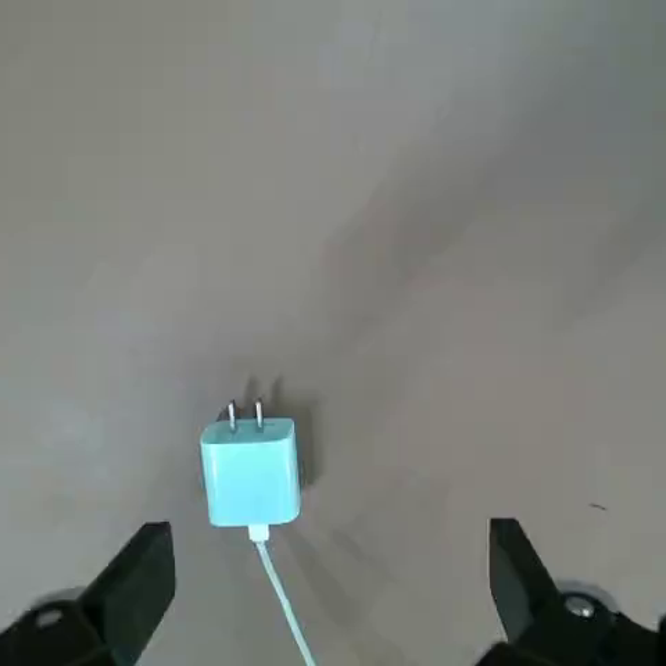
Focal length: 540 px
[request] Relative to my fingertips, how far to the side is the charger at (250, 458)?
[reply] 1.7 inches left, approximately.
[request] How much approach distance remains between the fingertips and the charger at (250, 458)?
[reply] Something like 3.4 inches.
